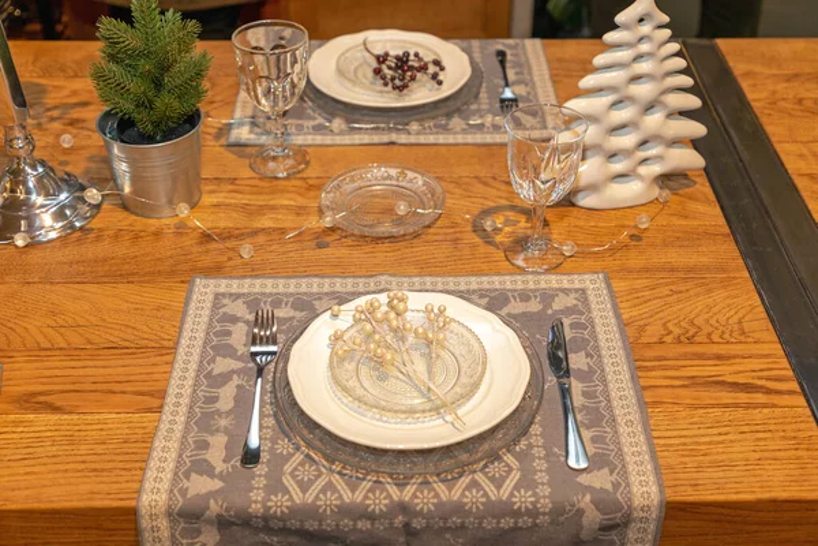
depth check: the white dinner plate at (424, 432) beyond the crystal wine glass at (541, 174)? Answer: No
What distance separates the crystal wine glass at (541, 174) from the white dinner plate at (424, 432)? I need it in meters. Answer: 0.364
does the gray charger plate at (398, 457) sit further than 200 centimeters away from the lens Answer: No
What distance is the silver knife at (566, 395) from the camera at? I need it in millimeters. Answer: 1404
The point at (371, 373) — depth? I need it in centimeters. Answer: 140.4
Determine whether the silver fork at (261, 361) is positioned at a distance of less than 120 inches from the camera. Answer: Yes
